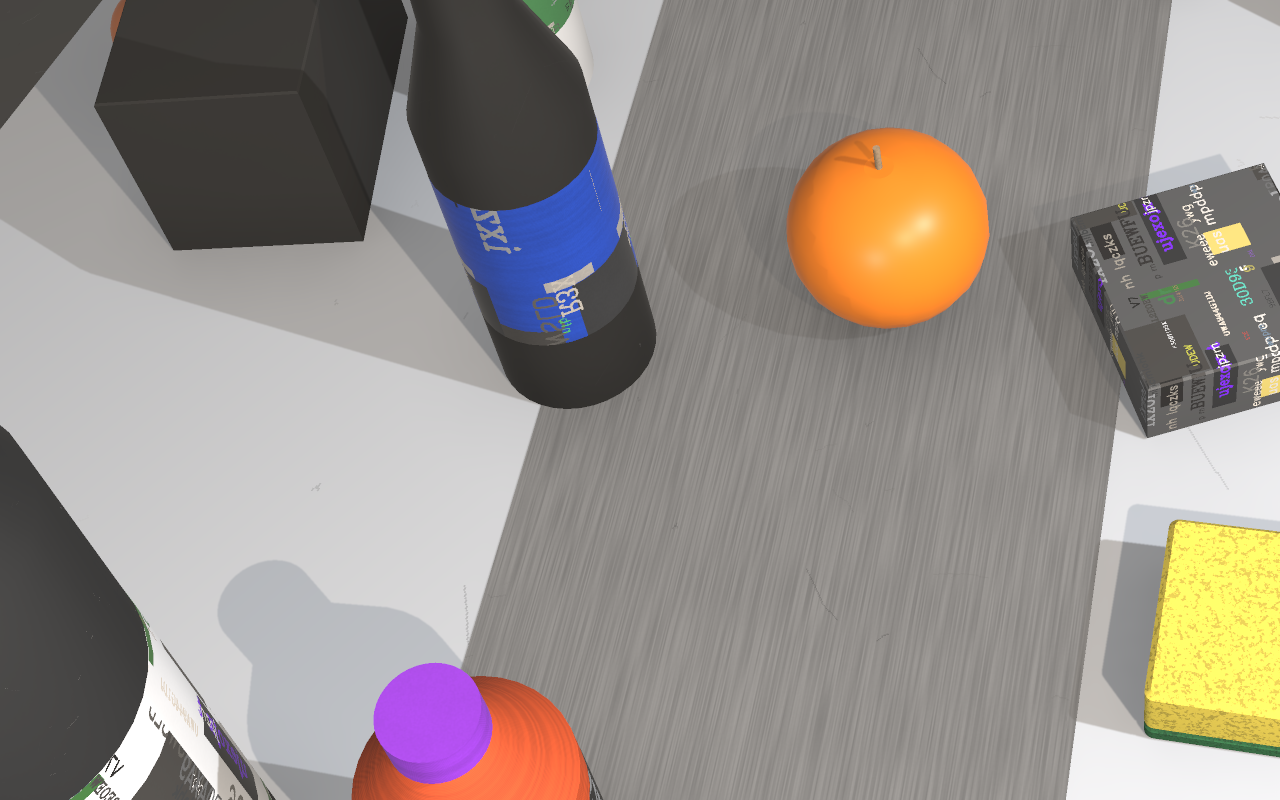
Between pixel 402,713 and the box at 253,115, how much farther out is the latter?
23.3 cm, approximately.
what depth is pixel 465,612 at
Maybe 77.9 cm.
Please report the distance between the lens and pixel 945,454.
I'd say 78.0 cm.
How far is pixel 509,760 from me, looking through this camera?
I'd estimate 60.9 cm.
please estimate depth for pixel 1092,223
Roughly 79.0 cm from the viewpoint.
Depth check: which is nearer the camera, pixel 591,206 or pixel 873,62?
Pixel 591,206.
